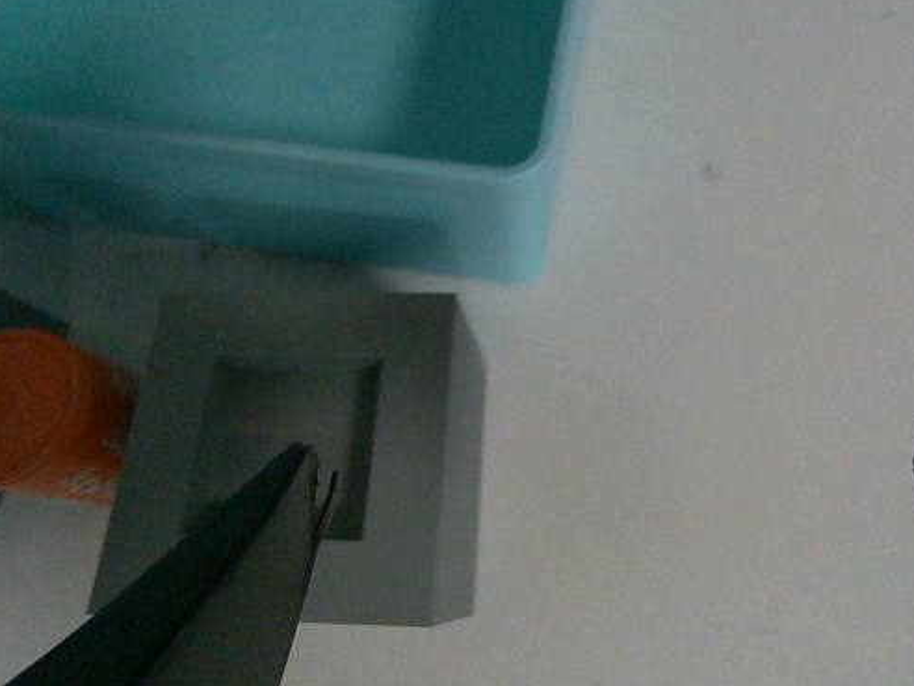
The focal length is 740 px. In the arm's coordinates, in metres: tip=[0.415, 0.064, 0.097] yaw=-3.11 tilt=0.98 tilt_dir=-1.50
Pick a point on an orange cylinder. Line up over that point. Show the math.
Orange cylinder: at (32, 413)
Where the gripper would land: (576, 572)
Gap right in the image ≈ -0.154 m
Gap up in the image ≈ 0.034 m
Image right, in the arm's axes = (cos(yaw), sin(yaw)) = (cos(-3.11), sin(-3.11)) = (-1.000, -0.032)
Image up, in the arm's axes = (-sin(yaw), cos(yaw)) = (0.032, -1.000)
Move = gap right × image right + gap up × image up = -0.154 × (-1.000, -0.032) + 0.034 × (0.032, -1.000) = (0.155, -0.029) m
Target = tip + move = (0.415, 0.064) + (0.155, -0.029) = (0.570, 0.035) m
Distance to move = √(0.155² + (-0.029)²) = 0.158 m
Lined up already (within 0.02 m)? 0.158 ≥ 0.02, so no
